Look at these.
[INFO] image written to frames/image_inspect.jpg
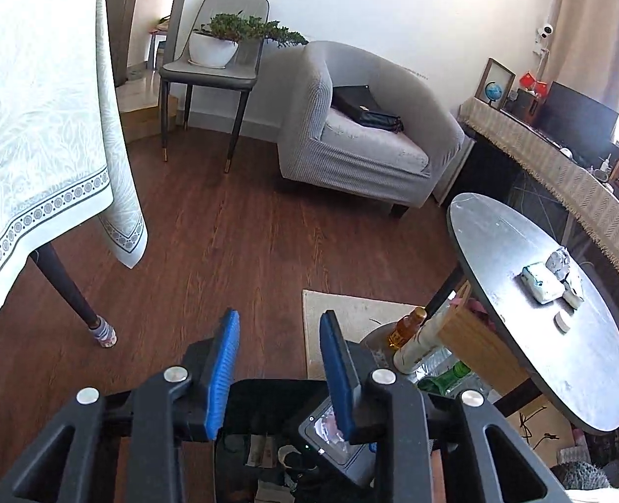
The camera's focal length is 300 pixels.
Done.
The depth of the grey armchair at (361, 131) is 111 cm.
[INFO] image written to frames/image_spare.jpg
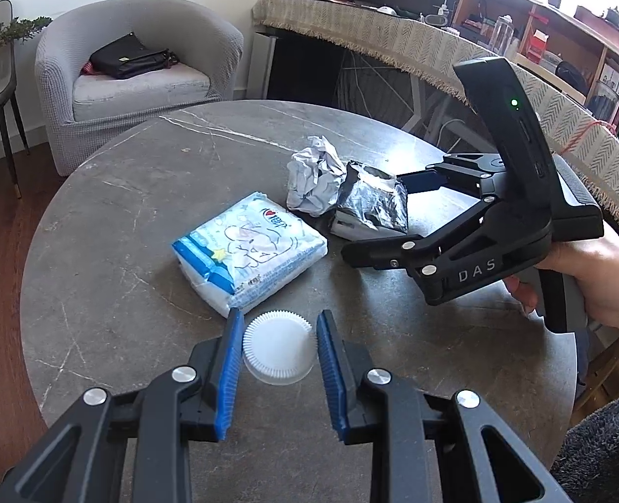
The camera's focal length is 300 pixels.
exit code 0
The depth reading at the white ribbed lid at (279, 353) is 11 cm.
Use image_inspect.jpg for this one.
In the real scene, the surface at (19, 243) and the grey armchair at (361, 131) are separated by 113 cm, point to point.
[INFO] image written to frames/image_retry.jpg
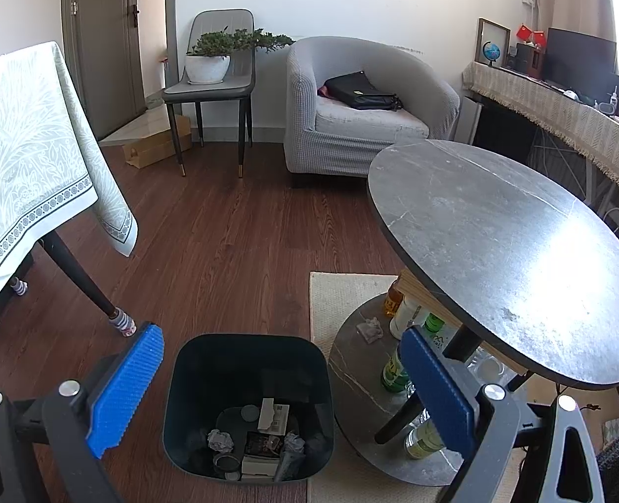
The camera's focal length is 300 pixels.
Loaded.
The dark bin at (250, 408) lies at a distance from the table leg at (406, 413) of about 36 cm.
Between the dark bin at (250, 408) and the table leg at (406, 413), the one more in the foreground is the table leg.
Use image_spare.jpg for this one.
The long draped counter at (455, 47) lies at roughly 66 cm from the camera.
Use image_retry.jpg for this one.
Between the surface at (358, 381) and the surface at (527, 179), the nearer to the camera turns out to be the surface at (527, 179).
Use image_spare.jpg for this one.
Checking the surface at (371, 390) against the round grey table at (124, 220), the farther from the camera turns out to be the round grey table at (124, 220).
